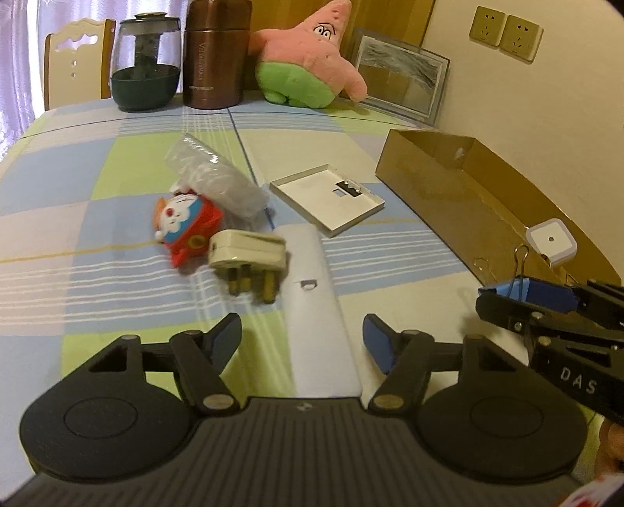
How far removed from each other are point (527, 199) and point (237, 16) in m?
0.523

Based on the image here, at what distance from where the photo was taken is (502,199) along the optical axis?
37.6 cm

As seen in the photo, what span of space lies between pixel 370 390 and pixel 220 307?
108mm

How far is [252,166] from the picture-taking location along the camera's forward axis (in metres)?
0.311

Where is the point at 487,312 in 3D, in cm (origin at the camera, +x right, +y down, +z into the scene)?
(11.5, 4.1, 15.3)

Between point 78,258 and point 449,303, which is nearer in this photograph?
point 78,258

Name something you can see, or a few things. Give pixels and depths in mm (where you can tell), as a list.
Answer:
- clear plastic packet (217,181)
- cream wall plug (248,259): 171 mm
- flat white case (326,199): 287 mm
- red Doraemon toy (185,228): 178 mm

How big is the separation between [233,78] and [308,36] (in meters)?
0.146

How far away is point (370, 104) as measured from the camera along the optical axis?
552mm

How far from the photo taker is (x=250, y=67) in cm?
45.1

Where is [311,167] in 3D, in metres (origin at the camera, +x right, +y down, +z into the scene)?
(0.009, -0.094, 0.332)

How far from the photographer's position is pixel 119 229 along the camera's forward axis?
0.207 m

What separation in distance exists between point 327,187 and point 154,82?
32.8 centimetres

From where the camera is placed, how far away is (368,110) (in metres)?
0.545

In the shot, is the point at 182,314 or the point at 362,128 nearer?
the point at 182,314

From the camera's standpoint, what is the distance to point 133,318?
0.160 meters

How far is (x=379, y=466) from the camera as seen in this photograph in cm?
4.1
